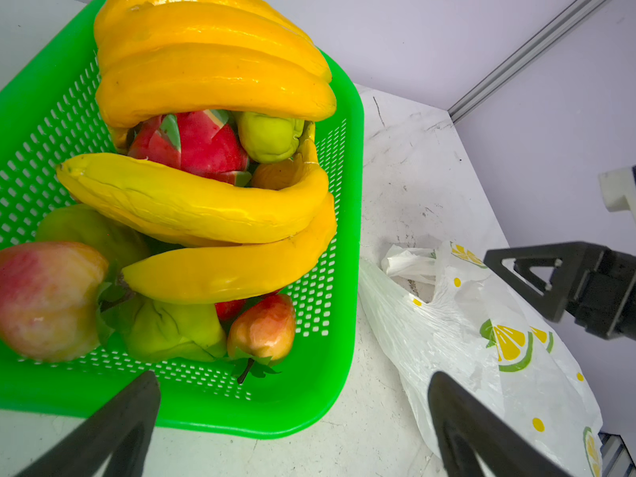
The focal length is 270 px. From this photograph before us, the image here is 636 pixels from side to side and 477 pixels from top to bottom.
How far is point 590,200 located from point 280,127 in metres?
0.662

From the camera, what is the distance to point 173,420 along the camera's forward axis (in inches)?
5.41

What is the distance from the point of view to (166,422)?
13.6cm

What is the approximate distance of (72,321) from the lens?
0.395 ft

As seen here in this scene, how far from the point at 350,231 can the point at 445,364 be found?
0.203 m

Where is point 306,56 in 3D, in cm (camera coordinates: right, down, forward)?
(-1.0, -13.6, 21.3)

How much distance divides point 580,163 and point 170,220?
29.63 inches

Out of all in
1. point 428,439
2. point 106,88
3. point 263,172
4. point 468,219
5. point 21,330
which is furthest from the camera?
point 468,219

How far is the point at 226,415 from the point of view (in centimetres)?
15.3

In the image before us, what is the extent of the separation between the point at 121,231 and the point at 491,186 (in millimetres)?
787

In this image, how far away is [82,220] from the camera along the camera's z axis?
163 millimetres

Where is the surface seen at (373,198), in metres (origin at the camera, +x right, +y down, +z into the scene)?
(0.087, -0.062, 0.445)

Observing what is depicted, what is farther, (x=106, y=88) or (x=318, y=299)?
(x=318, y=299)

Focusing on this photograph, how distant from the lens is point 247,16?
186mm

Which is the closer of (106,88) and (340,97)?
(106,88)

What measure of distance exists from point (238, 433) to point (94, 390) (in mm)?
79

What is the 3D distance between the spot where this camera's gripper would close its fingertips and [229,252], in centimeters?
10.3

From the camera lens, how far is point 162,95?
0.156 m

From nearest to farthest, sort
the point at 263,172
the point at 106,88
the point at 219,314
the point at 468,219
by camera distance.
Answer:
the point at 106,88 → the point at 219,314 → the point at 263,172 → the point at 468,219

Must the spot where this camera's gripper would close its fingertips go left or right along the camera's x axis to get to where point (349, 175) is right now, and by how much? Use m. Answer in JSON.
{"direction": "right", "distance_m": 0.039}

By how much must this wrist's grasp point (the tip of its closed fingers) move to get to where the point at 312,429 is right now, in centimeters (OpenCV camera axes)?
(0.2, 12.8, 17.5)

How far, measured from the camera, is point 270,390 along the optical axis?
0.194 m

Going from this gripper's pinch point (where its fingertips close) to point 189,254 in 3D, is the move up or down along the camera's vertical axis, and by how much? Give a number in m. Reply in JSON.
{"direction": "up", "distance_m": 0.041}

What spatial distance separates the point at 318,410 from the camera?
0.592ft

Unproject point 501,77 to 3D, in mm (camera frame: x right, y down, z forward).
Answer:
(424, -352, 660)

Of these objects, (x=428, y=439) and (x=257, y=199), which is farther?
(x=428, y=439)

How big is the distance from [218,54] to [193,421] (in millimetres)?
205
